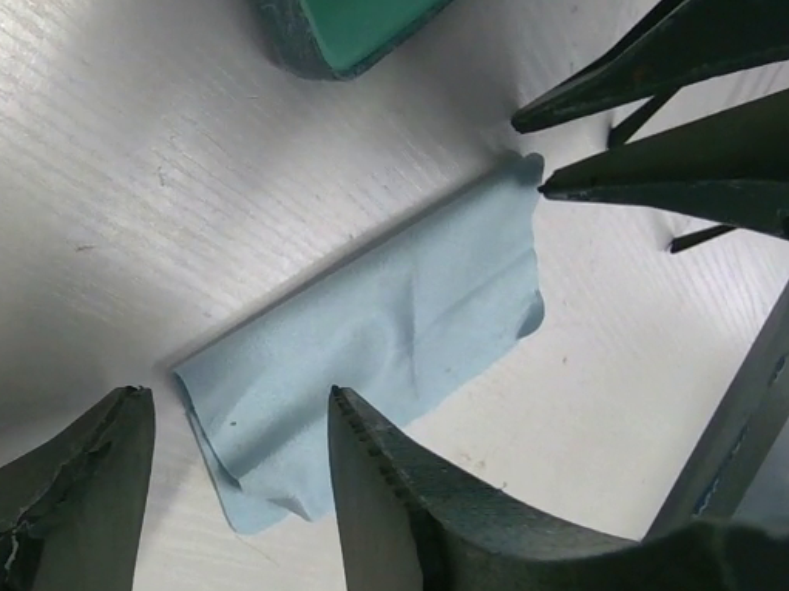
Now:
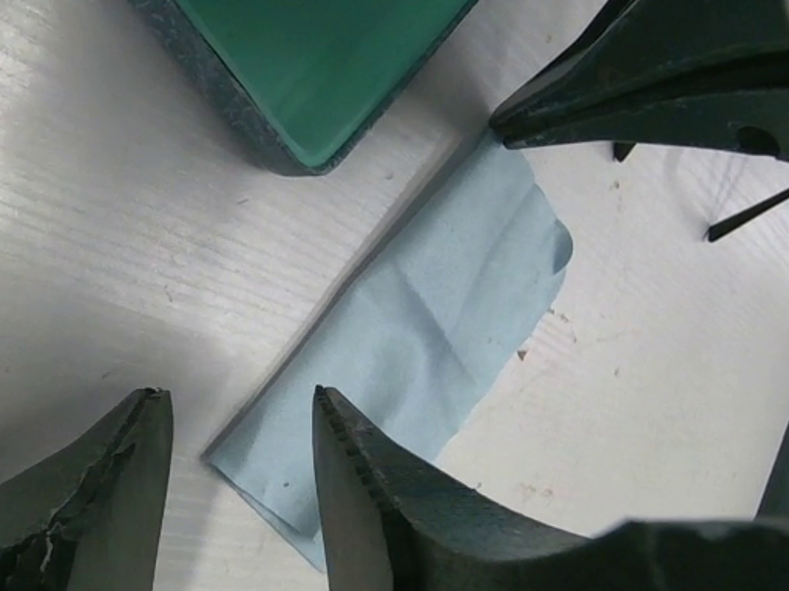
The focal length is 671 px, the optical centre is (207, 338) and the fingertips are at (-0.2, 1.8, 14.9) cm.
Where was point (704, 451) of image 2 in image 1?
[623, 453]
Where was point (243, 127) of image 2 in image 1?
[273, 11]
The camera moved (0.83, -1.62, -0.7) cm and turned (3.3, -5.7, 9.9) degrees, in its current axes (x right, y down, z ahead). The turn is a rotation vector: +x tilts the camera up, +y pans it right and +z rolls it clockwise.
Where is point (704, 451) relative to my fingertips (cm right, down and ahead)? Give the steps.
Match in image 1: (623, 453)
Lens distortion: too large to triangulate
Estimated depth ~ 27.2 cm
Right of the camera ~ 21.3 cm
Down from the camera ~ 4.7 cm
From the fingertips = (right, down, depth) - fingertips = (21.3, 4.7, 27.2) - (-0.2, 1.8, 14.9) = (21.5, 2.9, 12.3) cm
Between the fingers? no
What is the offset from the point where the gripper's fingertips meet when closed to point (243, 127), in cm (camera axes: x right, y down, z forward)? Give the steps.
Match in image 1: (273, 11)
Lens distortion: small
Corrected for the turn = (273, 11) rotated by (-3.3, 5.7, -9.9) degrees = (285, 42)
Shift in y = 42 - 127 = -85 px
Pixels from centre = 42 - 338 = -296 px
Depth = (focal length * move down - pixels from centre * move ahead) / shift = (671 * (-1.62) - (-296) * (-0.7)) / (-85) = (-1087.02 - 207.2) / (-85) = -1294.22 / (-85) = 15.2 cm
Right of the camera = (x - centre x) * depth / focal length = (243 - 207) * 15.2 / 671 = 0.8 cm
Down from the camera = (y - centre y) * depth / focal length = (127 - 338) * 15.2 / 671 = -4.8 cm
From the fingertips = (right, down, depth) - fingertips = (0.8, -4.8, 15.2) - (-0.2, 1.8, 14.9) = (1.0, -6.6, 0.3) cm
Between the fingers? no
